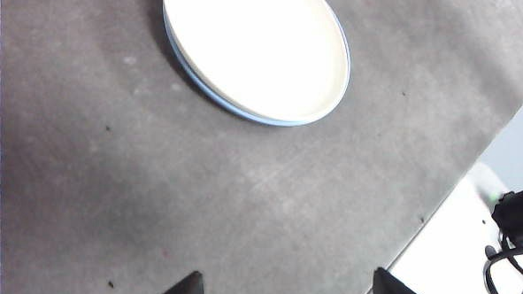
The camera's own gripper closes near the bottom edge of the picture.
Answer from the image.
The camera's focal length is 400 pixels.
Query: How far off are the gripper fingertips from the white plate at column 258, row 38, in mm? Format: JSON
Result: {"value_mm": 355}
